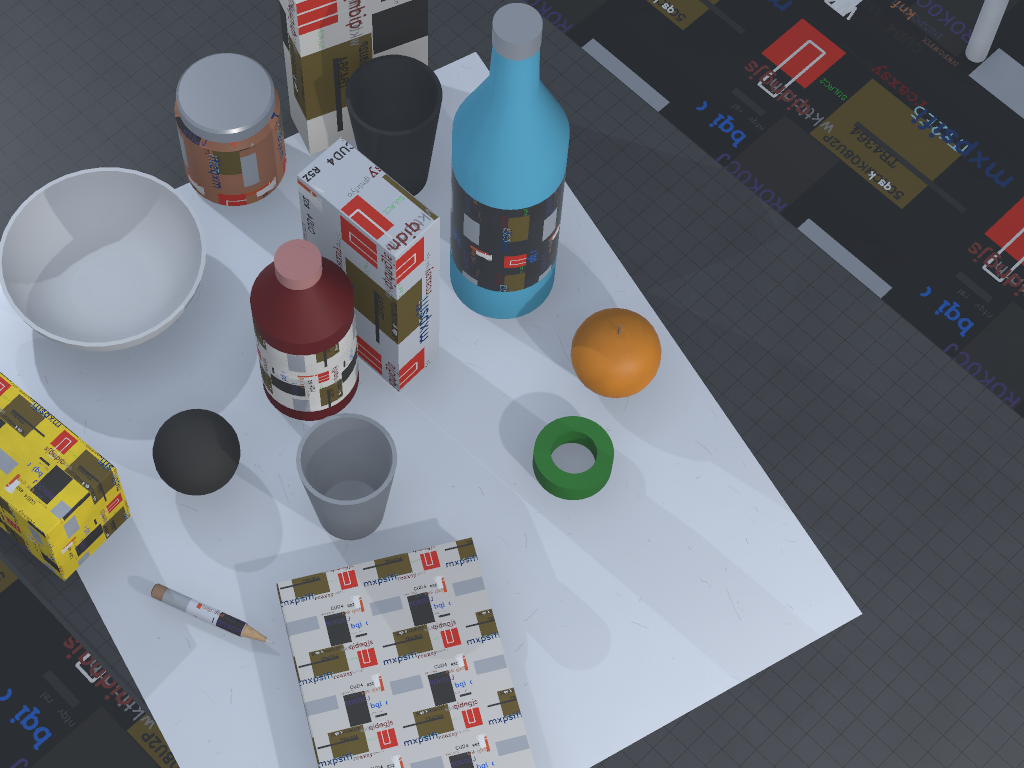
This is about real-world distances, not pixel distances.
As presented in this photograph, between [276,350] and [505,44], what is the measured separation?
26.7 centimetres

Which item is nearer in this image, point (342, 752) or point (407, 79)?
point (342, 752)

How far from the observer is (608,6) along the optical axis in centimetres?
275.8

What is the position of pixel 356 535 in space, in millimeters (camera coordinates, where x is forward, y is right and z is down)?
(1421, -105, 102)

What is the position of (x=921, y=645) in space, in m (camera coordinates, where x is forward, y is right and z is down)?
(1.411, 0.274, 0.175)

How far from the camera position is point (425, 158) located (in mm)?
1511

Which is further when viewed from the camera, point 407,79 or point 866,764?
point 407,79

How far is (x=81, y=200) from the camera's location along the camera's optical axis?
150.8 cm

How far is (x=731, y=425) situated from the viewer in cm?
147.9

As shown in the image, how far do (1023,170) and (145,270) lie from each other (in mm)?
1480

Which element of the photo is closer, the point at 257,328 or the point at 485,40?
the point at 257,328

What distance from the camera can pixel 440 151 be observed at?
1.573 m

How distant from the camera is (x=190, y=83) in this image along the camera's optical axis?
1.475 m

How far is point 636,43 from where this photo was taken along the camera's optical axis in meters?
2.733

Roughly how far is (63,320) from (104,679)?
3.031 ft

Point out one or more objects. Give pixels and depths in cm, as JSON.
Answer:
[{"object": "jar", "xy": [230, 129], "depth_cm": 145.9}, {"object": "pen", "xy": [206, 613], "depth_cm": 139.3}]

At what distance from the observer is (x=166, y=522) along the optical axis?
4.696 ft

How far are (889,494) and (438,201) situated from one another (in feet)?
1.282
